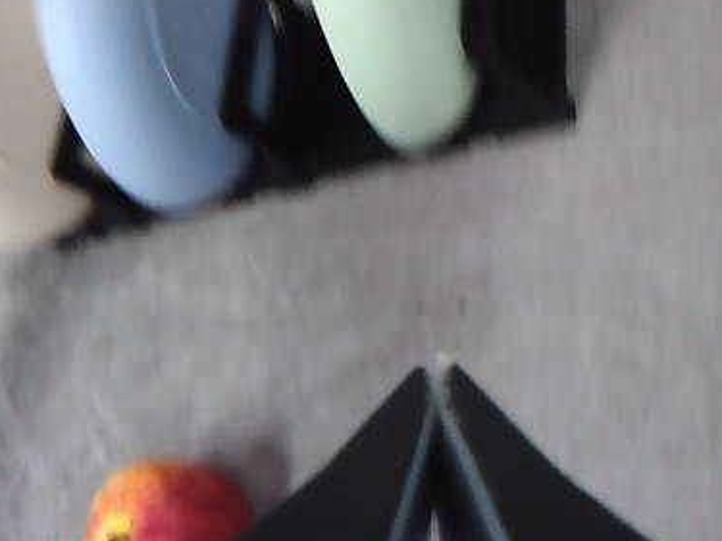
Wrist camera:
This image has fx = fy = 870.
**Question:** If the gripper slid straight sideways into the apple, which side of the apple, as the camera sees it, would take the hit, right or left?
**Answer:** right

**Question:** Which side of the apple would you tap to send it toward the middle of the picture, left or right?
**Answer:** left

